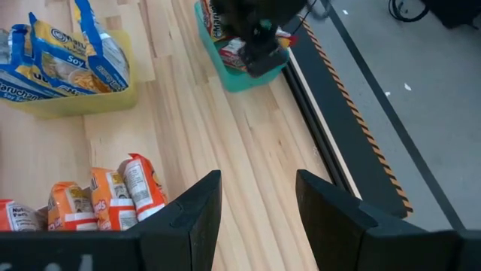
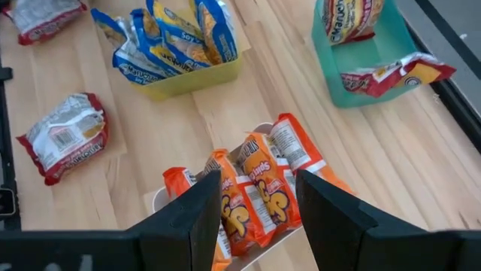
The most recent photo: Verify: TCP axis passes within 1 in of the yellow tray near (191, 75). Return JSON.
{"answer": false}

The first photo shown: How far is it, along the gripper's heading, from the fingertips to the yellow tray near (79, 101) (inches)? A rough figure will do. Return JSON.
{"answer_in": 11}

